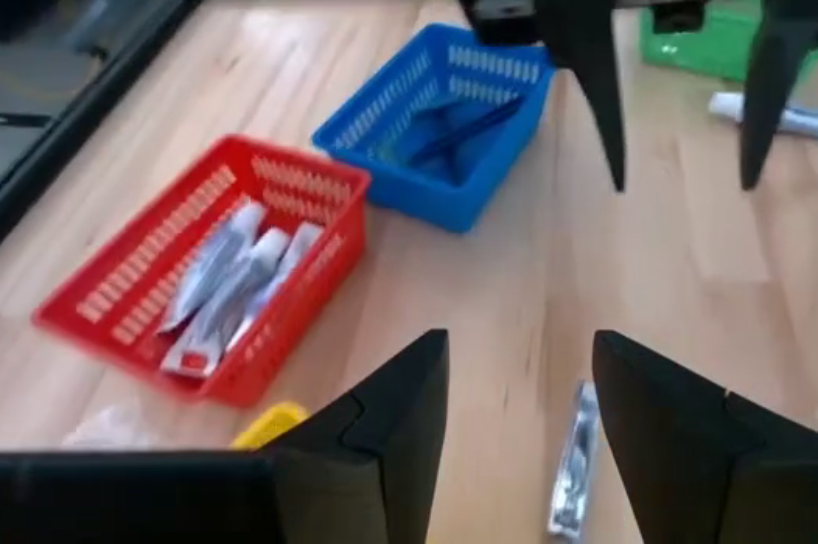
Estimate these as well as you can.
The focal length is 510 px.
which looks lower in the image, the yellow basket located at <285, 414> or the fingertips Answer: The yellow basket located at <285, 414>
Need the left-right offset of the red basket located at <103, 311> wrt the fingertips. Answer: Left by 8 inches
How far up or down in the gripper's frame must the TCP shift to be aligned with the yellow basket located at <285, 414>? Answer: Down by 3 inches
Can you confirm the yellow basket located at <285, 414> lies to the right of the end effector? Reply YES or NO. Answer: NO
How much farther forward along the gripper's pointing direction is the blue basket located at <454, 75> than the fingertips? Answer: 13 inches
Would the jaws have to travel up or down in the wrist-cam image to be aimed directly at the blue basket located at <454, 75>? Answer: Up
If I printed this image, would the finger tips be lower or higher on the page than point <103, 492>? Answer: Higher
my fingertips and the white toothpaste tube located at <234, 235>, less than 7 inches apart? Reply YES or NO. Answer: NO
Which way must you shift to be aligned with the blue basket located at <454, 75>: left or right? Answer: Left
